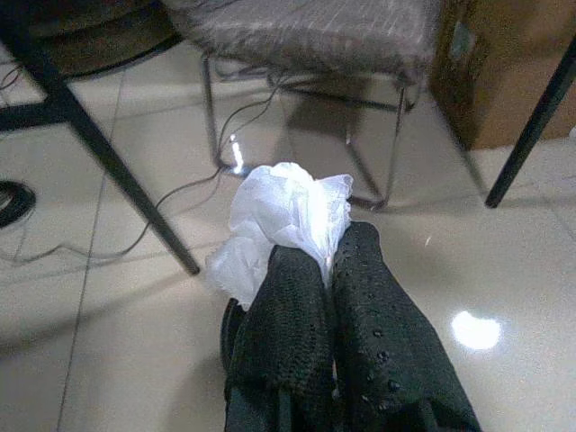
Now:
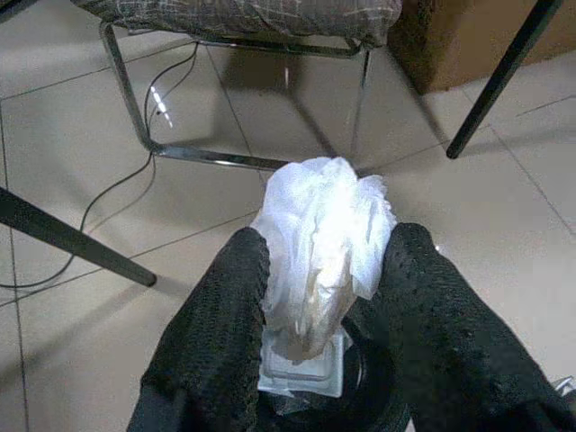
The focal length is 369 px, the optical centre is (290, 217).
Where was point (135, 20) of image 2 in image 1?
[225, 54]
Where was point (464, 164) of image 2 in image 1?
[502, 214]
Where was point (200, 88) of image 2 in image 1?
[269, 125]
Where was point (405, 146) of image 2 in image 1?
[443, 191]
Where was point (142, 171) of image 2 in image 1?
[208, 182]
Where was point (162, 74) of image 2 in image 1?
[240, 110]
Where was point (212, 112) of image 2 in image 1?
[276, 144]
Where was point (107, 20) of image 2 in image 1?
[206, 52]
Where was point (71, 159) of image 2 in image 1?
[156, 167]
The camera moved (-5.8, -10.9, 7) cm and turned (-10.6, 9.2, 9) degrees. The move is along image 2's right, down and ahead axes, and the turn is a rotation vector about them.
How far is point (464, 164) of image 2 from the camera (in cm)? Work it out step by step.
Same point in image 1: (502, 214)
Lens distortion: small
With the camera's turn undone = (502, 214) rotated by (10.6, -9.2, -9) degrees = (426, 120)
Shift in y = 120 - 164 = -44 px
Pixels from centre = 120 - 217 = -97 px
Depth = (focal length * move down - pixels from centre * move ahead) / shift = (369 * (-10.9) - (-97) * 7) / (-44) = (-4022.1 - (-679)) / (-44) = -3343.1 / (-44) = 76.0 cm
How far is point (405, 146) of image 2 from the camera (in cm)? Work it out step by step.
Same point in image 1: (443, 191)
Lens distortion: small
With the camera's turn undone = (443, 191) rotated by (10.6, -9.2, -9) degrees = (370, 105)
Shift in y = 105 - 146 = -41 px
Pixels from centre = 105 - 217 = -112 px
Depth = (focal length * move down - pixels from centre * move ahead) / shift = (369 * (-10.9) - (-112) * 7) / (-41) = (-4022.1 - (-784)) / (-41) = -3238.1 / (-41) = 79.0 cm
